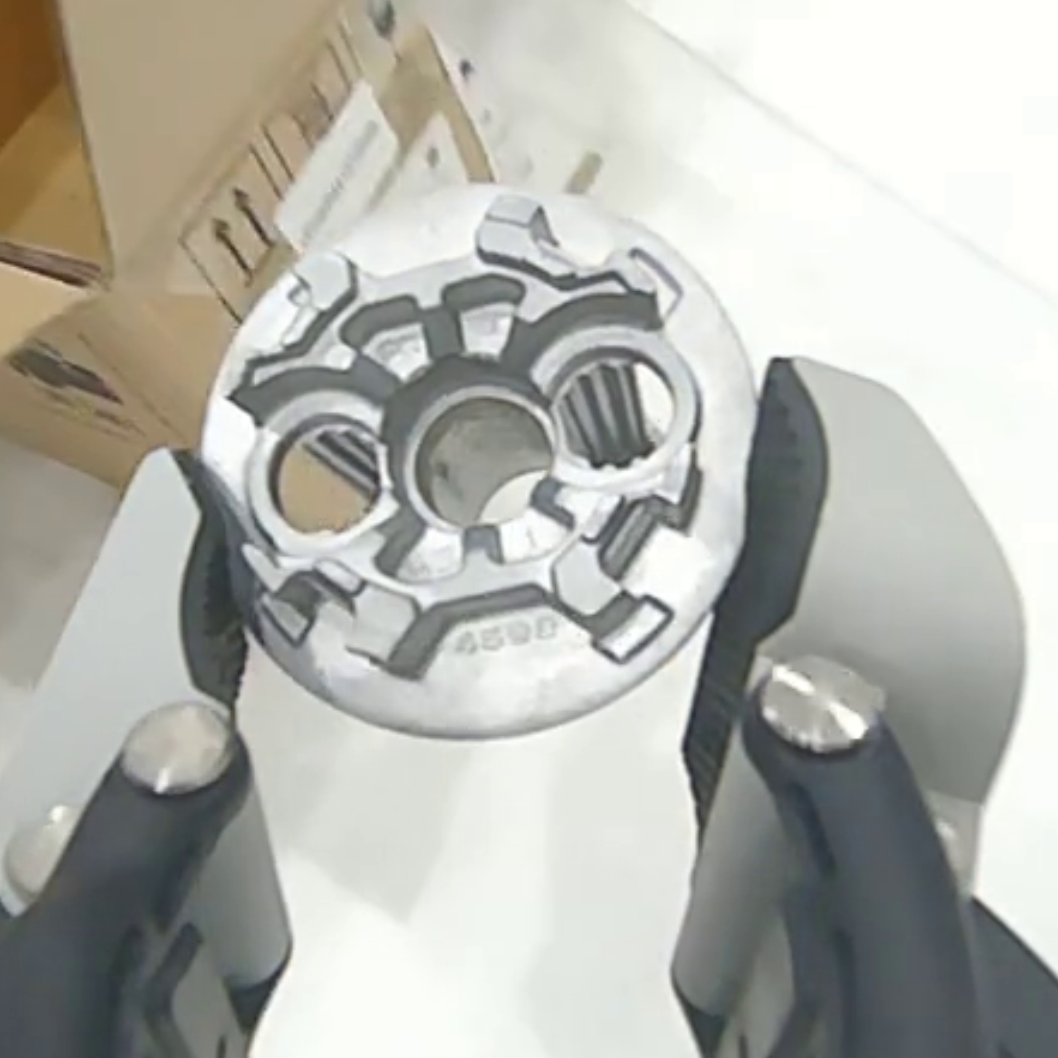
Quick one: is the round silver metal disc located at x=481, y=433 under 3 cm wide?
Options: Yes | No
No
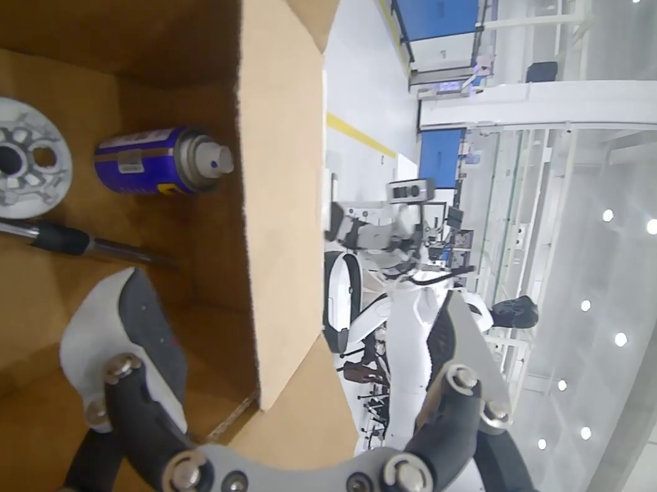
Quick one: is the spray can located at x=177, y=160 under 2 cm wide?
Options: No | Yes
No
